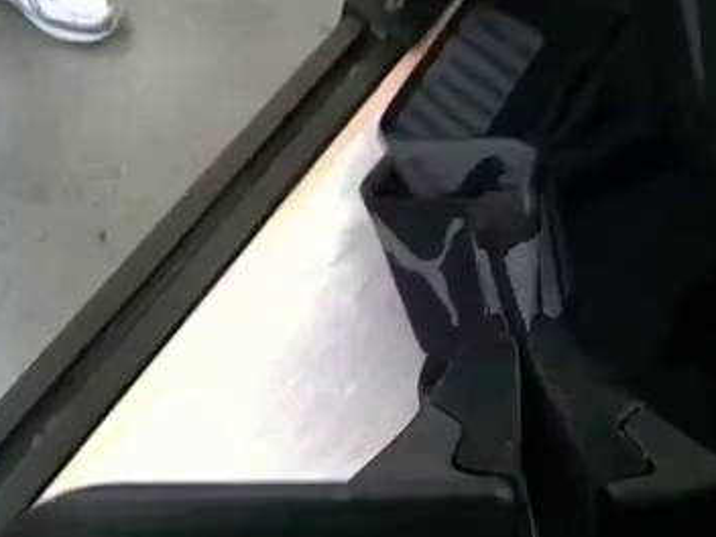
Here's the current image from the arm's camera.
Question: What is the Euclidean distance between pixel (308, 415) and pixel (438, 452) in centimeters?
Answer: Around 11.6 centimeters.

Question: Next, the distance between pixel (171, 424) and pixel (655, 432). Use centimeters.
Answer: 13.2 centimeters

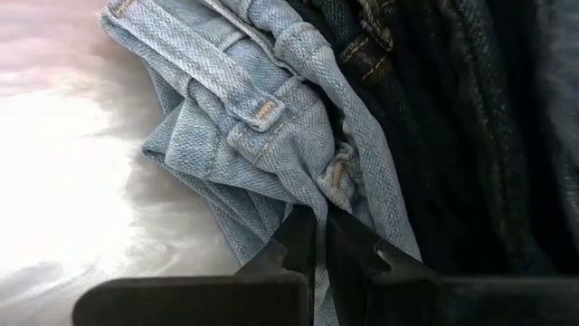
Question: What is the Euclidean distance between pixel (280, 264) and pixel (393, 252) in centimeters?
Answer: Around 2.6 centimeters.

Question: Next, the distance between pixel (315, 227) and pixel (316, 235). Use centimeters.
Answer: 0.3 centimeters

